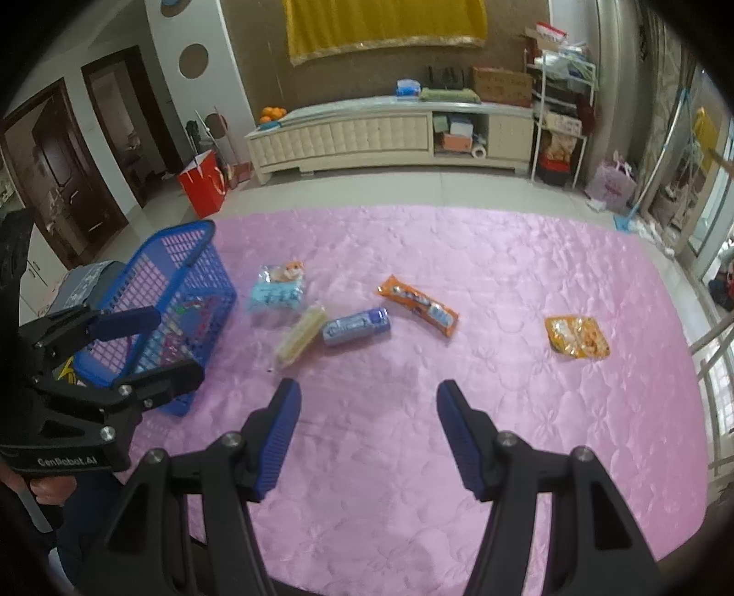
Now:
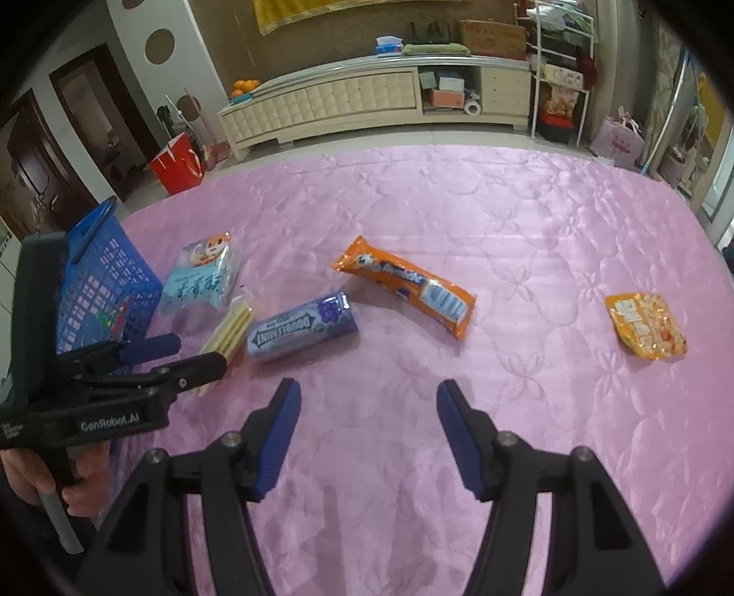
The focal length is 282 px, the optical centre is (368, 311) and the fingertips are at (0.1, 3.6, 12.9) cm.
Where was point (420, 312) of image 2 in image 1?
[426, 322]
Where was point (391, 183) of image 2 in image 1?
[410, 236]
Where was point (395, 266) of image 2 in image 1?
[414, 294]
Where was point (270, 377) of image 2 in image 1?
[335, 356]
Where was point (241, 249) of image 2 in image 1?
[306, 273]
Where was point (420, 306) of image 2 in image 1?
[427, 318]
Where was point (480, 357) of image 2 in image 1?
[460, 347]
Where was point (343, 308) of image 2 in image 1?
[384, 317]
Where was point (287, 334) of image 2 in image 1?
[350, 329]
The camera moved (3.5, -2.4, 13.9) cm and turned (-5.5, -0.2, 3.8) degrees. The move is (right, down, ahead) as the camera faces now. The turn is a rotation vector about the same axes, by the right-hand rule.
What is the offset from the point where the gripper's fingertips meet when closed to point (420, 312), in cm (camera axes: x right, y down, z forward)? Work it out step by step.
In image 1: (426, 322)
Lens distortion: small
Without the rotation = (426, 322) rotated by (5.5, 0.2, -3.8) degrees = (427, 291)
Disparity in y = 291 − 312 = -21 px
Pixels from centre = 291 − 311 = -20 px
Depth = (focal length × move down − pixels from centre × move ahead) ÷ disparity = (282 × (-2.4) − (-20) × 13.9) ÷ (-21) = (-676.8 − (-278)) ÷ (-21) = -398.8 ÷ (-21) = 19.0 cm
Right of the camera = (x − centre x) × depth ÷ focal length = (420 − 368) × 19.0 ÷ 282 = 3.5 cm
Down from the camera = (y − centre y) × depth ÷ focal length = (312 − 311) × 19.0 ÷ 282 = 0.1 cm
From the fingertips = (right, down, depth) − fingertips = (3.5, 0.1, 19.0) − (0.1, 3.6, 12.9) = (3.4, -3.5, 6.1) cm
Between the fingers? no
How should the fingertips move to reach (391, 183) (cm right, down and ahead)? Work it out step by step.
In image 1: (410, 236)
Lens distortion: too large to triangulate
Depth ≈ 28.2 cm
Right of the camera ≈ 2.5 cm
Down from the camera ≈ -13.9 cm
From the fingertips = (right, down, depth) − fingertips = (2.5, -13.9, 28.2) − (0.1, 3.6, 12.9) = (2.4, -17.5, 15.3) cm
Between the fingers? no
